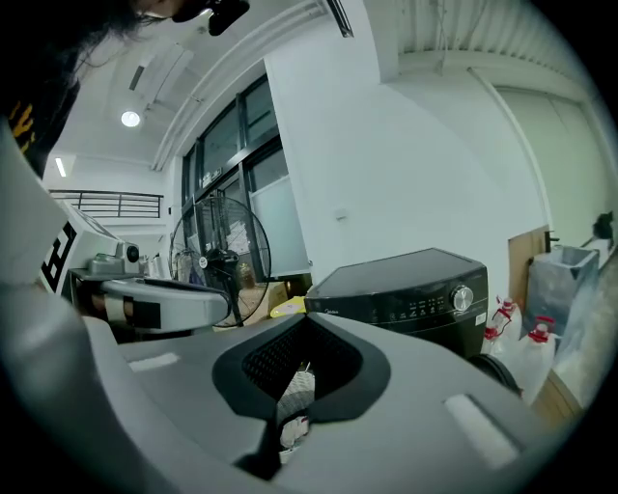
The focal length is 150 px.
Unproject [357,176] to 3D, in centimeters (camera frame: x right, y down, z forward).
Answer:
(40.0, -52.8, 105.1)

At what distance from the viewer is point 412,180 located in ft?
2.872

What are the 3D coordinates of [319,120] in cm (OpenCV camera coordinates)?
(11.7, -116.5, 113.5)

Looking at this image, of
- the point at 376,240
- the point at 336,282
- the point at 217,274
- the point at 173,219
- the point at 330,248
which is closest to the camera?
the point at 336,282

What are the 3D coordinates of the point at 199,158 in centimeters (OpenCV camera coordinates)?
(-260.4, -205.5, 277.2)

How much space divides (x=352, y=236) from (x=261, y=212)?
1.349m

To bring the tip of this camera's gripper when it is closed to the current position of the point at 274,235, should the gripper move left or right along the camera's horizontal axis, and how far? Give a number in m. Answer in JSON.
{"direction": "left", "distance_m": 0.410}

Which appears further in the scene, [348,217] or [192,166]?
[192,166]

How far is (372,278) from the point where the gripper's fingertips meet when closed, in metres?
0.477

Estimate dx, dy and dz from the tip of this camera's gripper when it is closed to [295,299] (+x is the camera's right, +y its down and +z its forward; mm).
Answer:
(-95, 477, 1209)

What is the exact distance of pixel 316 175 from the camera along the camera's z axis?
1198 mm

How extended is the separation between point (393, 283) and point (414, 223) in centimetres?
76.4

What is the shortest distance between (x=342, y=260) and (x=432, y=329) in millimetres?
873

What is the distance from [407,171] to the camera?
0.881 metres

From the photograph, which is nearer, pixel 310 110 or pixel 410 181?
pixel 410 181

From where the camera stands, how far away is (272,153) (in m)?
1.870

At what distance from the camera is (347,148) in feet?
3.478

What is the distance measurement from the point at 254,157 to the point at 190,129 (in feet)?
8.532

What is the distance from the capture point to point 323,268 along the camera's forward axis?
1229 mm

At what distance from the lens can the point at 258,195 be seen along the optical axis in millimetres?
1951

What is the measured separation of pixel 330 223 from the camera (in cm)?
117.9

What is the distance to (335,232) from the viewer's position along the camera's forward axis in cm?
116.6

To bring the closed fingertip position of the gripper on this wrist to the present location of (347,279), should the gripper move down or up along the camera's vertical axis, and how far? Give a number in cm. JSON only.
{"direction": "down", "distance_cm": 9.8}

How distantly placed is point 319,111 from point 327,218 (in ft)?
3.530

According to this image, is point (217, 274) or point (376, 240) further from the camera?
point (376, 240)

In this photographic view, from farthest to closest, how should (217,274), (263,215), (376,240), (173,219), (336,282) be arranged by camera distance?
(173,219), (263,215), (376,240), (217,274), (336,282)

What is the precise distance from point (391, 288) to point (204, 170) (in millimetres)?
3983
